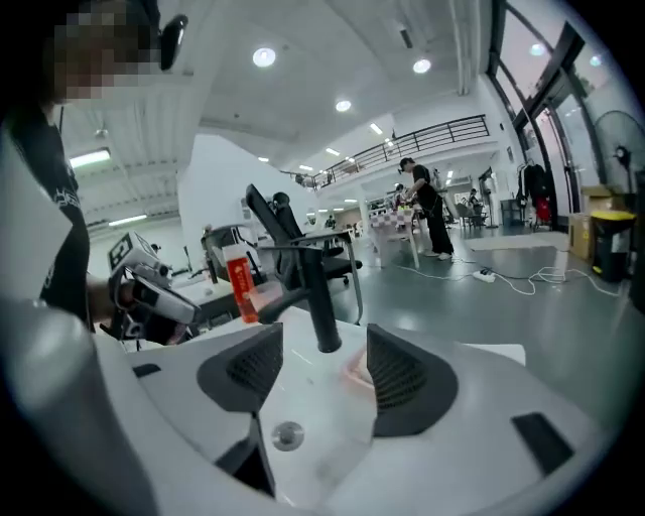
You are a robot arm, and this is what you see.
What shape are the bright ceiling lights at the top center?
Round
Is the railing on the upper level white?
No, the railing on the upper level is dark.
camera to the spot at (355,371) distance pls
Its depth is about 7.1in.
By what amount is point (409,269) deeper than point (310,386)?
64.2in more distance.
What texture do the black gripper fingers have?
Their inner surfaces have a grid of small raised bumps or ridges.
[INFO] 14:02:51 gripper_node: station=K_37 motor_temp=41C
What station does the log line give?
K_37
